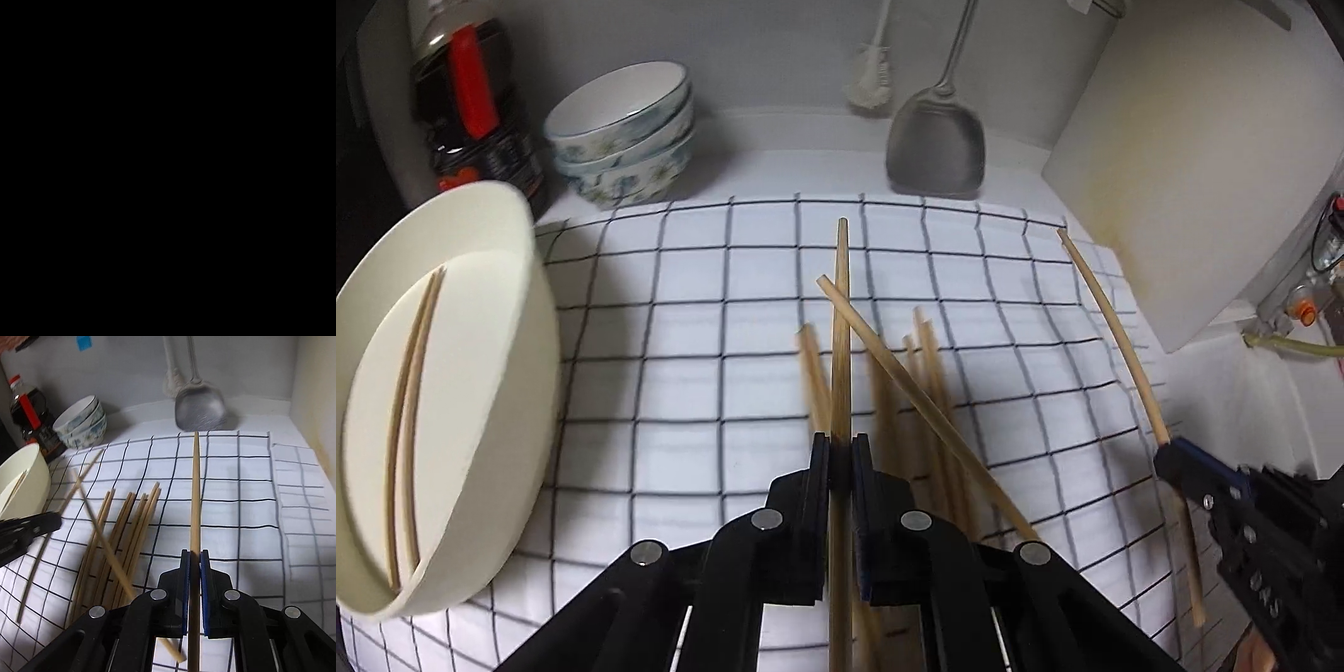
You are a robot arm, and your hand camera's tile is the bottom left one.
Query: hey which is further back, pixel column 228, row 660 or the checked cloth @ column 240, row 502
Format: JSON
Result: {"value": "checked cloth @ column 240, row 502"}
Query: hey which is further back, pixel column 321, row 528 or pixel column 192, row 563
Format: JSON
Result: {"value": "pixel column 321, row 528"}
Query: hey which is further back, pixel column 273, row 516 or pixel column 124, row 437
Format: JSON
Result: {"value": "pixel column 124, row 437"}
Query: Depth to pixel column 240, row 511, please. In inches, please. Format: JSON
Result: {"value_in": 8.6}
